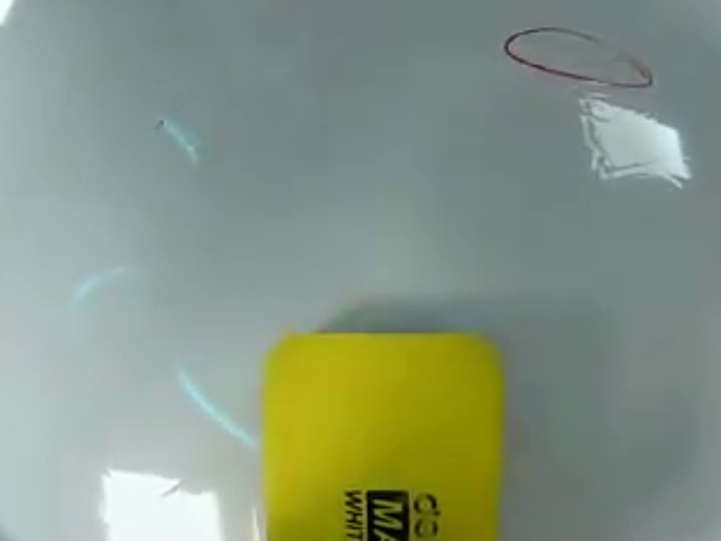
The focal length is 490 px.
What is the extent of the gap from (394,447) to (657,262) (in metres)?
0.100

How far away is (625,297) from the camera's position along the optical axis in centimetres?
12.4

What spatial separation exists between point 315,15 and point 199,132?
5.6cm

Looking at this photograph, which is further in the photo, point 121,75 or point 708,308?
point 121,75

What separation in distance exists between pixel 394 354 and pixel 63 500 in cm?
10.9

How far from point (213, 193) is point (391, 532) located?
10.0 cm

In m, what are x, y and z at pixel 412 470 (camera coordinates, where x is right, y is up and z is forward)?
(0.009, -0.036, 0.083)

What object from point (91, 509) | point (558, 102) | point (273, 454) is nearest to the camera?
point (273, 454)

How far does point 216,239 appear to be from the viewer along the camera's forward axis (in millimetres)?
130

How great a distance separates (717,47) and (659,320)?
132 mm

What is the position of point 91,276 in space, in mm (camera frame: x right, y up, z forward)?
(-79, 1, 129)

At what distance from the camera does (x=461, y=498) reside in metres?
0.082

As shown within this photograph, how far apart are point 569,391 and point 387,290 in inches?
2.20

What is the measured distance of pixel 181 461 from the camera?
0.379ft

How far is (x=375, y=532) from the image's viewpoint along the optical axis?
0.080 metres

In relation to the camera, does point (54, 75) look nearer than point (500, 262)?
No

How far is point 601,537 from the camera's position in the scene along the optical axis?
4.25 inches

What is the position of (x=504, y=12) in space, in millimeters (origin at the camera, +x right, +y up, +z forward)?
(48, 93, 149)

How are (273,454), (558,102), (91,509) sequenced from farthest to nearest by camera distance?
(558,102) > (91,509) > (273,454)

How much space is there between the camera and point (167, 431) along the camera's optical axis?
0.118 meters

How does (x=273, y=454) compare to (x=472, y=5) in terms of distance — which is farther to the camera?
(x=472, y=5)

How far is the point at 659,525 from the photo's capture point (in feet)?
0.353

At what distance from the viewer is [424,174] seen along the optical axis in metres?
0.133
